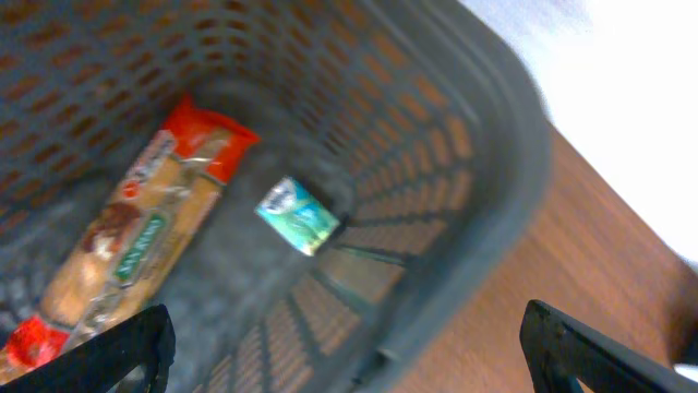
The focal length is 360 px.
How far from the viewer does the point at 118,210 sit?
0.34m

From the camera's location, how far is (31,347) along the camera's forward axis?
322 millimetres

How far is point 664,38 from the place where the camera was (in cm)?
35.6

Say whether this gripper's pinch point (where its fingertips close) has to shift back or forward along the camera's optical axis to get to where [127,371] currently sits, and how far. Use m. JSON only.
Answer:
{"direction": "back", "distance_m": 0.019}

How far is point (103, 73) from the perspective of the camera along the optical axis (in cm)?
29.0

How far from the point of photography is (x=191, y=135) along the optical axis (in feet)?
1.16

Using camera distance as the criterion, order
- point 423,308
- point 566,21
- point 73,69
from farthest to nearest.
point 566,21 > point 73,69 > point 423,308

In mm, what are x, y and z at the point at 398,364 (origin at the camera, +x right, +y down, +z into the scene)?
(18, 62, 131)

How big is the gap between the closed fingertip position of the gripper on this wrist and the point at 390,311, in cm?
5.5

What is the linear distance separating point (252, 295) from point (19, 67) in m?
0.27

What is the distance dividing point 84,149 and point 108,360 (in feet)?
1.13

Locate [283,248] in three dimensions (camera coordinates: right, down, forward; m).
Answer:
(-0.074, 0.055, 0.388)

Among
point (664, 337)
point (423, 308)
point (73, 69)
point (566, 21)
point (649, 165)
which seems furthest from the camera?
point (664, 337)

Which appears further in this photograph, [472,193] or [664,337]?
[664,337]

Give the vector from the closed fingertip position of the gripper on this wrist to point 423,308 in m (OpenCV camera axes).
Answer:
(0.029, 0.009, 0.041)

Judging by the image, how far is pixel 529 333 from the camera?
0.09 metres

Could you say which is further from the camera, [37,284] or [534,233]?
[534,233]

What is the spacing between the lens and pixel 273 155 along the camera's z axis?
1.305 ft

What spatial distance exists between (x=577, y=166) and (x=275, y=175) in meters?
0.44

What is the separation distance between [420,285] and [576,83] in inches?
17.61

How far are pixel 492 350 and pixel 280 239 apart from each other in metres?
0.30

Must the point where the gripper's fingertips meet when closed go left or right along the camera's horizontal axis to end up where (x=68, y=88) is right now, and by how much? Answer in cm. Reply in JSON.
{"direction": "left", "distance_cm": 22.3}

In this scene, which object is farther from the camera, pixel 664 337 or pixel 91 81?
pixel 664 337

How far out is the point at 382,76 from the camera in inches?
8.66

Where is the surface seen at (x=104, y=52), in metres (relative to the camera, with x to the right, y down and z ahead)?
(-0.195, -0.115, 0.278)

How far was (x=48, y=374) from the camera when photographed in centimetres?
6.0

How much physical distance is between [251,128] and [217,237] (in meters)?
0.12
